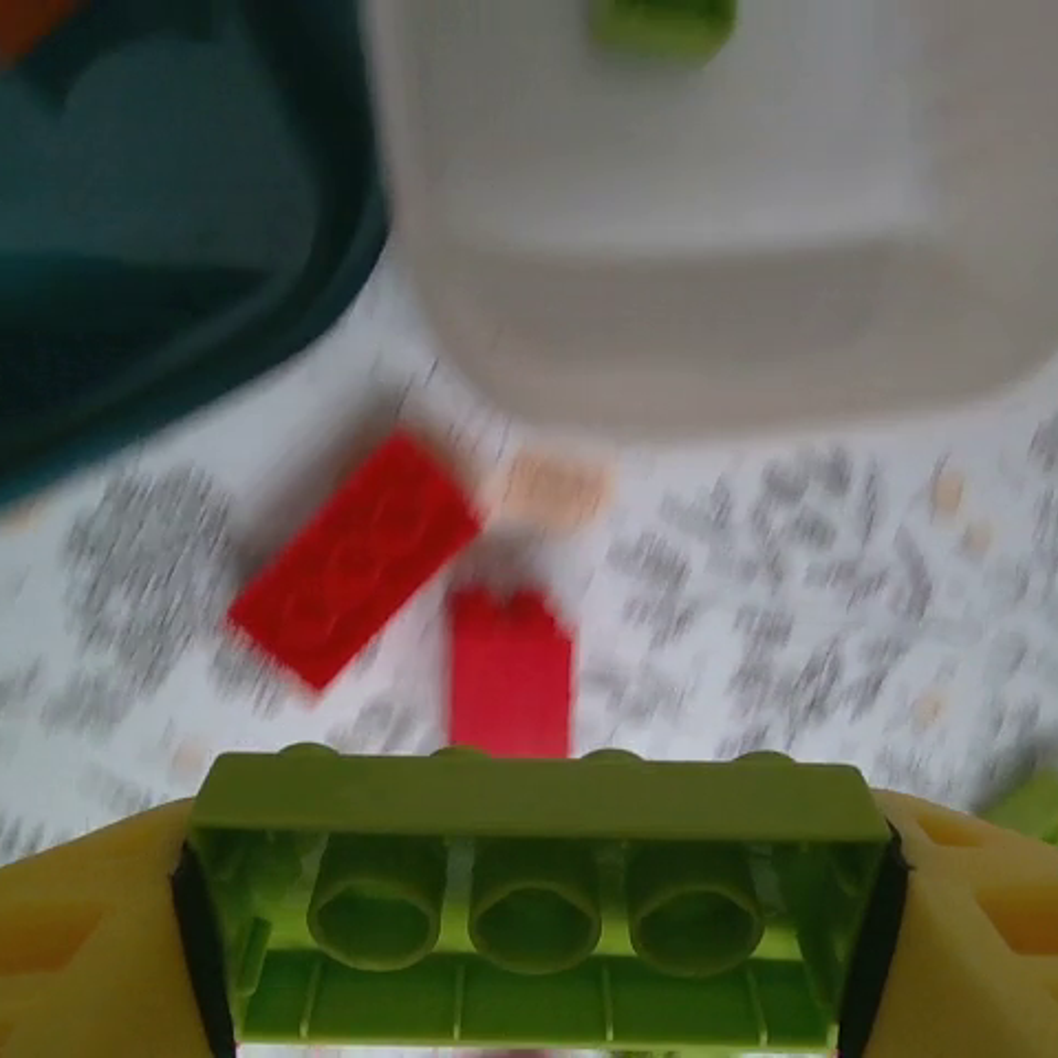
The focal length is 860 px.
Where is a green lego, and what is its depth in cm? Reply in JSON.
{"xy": [457, 898], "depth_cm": 8.3}
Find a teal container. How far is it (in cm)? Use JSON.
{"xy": [128, 219], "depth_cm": 21.0}
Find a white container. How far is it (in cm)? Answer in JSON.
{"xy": [858, 219], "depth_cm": 23.8}
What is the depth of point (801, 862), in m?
0.078
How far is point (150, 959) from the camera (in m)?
0.062
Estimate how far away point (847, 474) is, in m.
0.252
